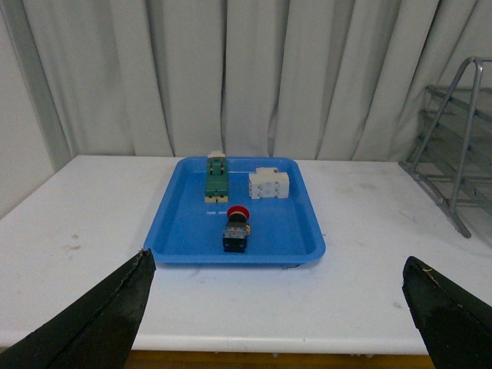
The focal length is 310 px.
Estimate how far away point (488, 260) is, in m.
0.470
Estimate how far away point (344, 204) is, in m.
0.598
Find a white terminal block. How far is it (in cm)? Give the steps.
Position in the image: (267, 182)
Endpoints: (249, 183), (289, 183)
Size in pixels = 289 - 249 = 40 px
Actual size ≈ 7.8 cm
Depth = focal length · actual size / size in pixels = 310 · 7.8 / 40 = 60.5 cm
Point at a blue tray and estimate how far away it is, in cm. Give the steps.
Position in the image: (185, 234)
Endpoints: (158, 209), (313, 212)
Size in pixels = √((313 - 158)² + (212 - 209)²) = 155 px
Actual size ≈ 25.8 cm
Depth = focal length · actual size / size in pixels = 310 · 25.8 / 155 = 51.6 cm
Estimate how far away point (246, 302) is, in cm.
39.8
